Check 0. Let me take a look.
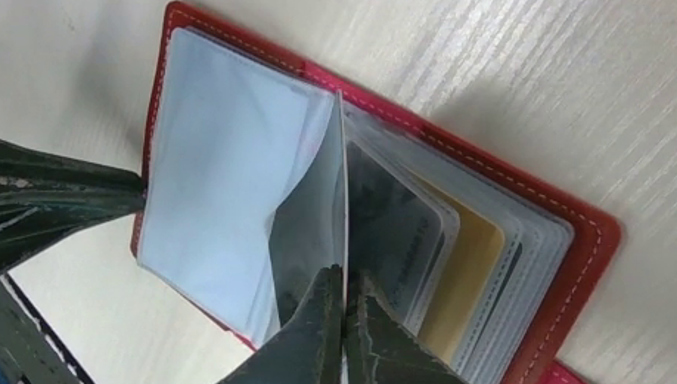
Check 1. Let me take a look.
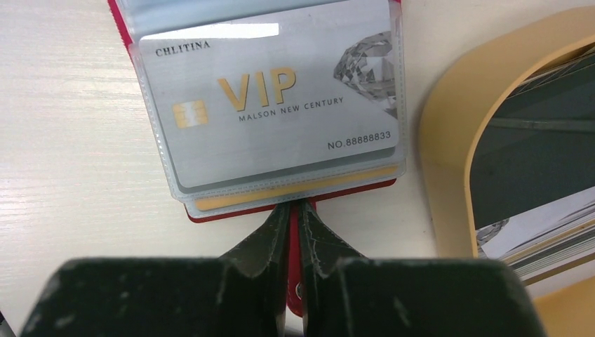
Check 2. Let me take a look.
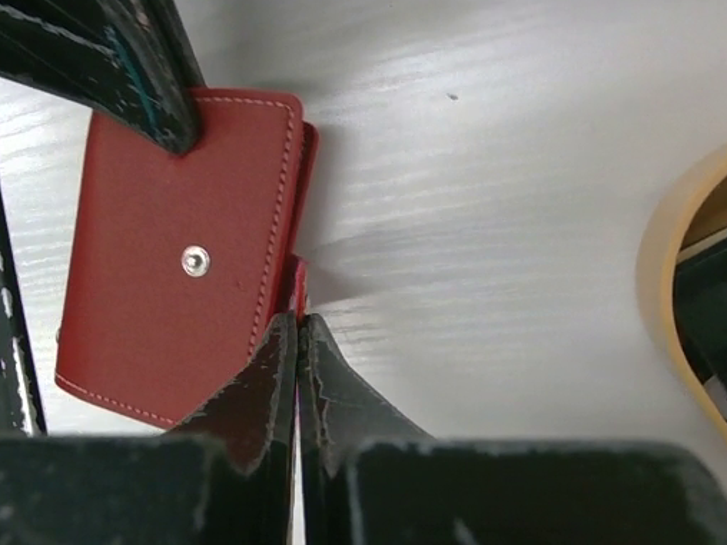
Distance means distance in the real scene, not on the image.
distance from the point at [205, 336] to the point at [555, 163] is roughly 11.2 centimetres
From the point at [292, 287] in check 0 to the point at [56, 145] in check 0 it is 15.4 centimetres.
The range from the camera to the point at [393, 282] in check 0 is 14.6 centimetres.
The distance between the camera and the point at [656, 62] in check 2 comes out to 17.0 centimetres.
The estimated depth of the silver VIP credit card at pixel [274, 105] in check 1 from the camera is 10.7 centimetres.
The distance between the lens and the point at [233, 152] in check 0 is 20.6 centimetres.
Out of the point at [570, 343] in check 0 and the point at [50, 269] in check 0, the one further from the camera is the point at [50, 269] in check 0.
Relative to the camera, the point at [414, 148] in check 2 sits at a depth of 18.7 centimetres.
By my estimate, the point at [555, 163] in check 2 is 17.9 centimetres from the camera.
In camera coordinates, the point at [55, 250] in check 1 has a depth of 14.8 centimetres.
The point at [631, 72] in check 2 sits 17.2 centimetres from the camera.
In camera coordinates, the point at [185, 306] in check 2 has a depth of 18.0 centimetres.
